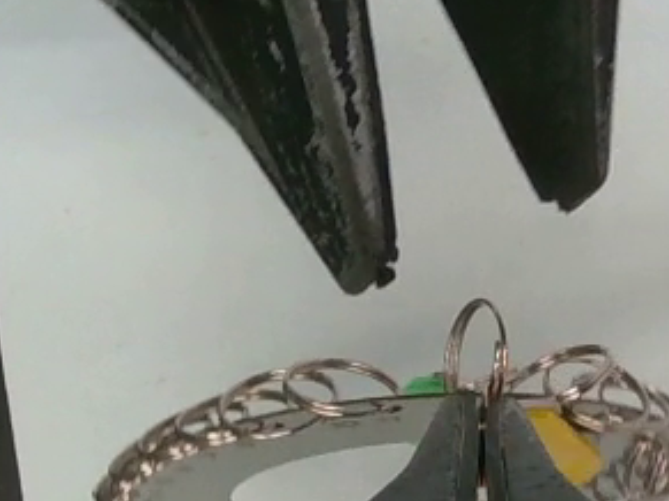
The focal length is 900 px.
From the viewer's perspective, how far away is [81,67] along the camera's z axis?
0.444 metres

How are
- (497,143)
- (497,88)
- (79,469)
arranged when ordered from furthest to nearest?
(497,143) > (79,469) > (497,88)

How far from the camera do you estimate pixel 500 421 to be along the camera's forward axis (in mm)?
125

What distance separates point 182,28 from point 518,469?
74mm

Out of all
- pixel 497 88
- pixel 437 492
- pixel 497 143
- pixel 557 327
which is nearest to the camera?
pixel 437 492

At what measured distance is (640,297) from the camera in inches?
16.44

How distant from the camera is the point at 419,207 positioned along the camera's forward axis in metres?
0.428

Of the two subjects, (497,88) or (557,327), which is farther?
(557,327)

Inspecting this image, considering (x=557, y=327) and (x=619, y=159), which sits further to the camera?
(x=619, y=159)

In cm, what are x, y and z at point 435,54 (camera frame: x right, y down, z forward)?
(5.3, -10.0, 46.7)

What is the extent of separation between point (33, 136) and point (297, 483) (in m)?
0.194

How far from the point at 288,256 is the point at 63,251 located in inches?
3.69

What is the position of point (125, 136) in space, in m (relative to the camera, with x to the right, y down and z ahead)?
(-0.092, -0.050, 0.431)

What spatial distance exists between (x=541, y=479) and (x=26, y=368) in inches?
12.54

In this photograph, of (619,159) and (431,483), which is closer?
(431,483)

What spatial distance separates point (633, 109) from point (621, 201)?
0.058 metres

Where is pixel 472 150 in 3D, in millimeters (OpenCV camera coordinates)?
(69, -49, 445)

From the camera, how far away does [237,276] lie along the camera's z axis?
1.333 ft

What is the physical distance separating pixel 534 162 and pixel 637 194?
1.094 ft

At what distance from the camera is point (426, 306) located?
407 millimetres

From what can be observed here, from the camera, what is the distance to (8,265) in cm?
40.1

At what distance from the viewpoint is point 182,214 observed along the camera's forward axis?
1.368 feet

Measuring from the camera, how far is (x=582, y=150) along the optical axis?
12.8cm
